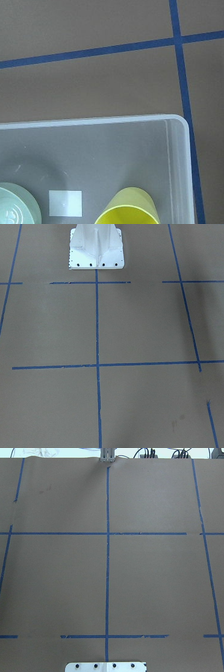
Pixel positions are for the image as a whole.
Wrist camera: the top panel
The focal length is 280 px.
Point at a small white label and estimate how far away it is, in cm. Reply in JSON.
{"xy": [66, 203], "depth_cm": 37.8}
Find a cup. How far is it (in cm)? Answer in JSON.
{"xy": [127, 216], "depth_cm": 36.3}
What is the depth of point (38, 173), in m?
0.38
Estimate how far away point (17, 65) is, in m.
0.38
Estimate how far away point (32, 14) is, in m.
0.38
